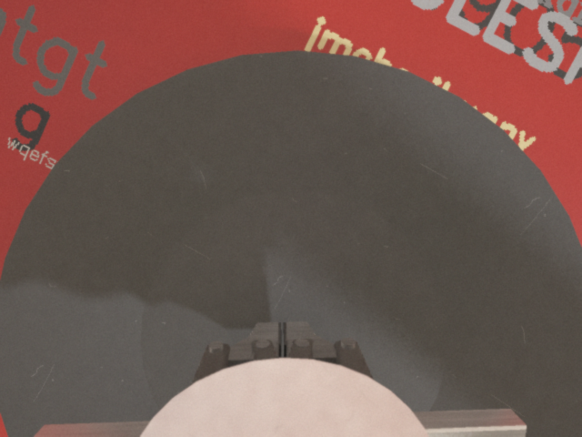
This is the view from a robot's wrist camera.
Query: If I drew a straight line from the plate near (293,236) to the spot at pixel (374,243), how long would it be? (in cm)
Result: Around 3.6 centimetres.
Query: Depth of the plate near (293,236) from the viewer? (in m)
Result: It's roughly 0.134 metres from the lens.
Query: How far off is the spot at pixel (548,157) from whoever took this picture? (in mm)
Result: 135 millimetres from the camera.
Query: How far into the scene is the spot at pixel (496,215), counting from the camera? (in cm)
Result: I'd say 12.2 centimetres.
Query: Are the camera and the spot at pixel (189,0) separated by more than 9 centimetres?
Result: Yes
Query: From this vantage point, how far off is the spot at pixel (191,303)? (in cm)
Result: Maybe 13.6 centimetres.
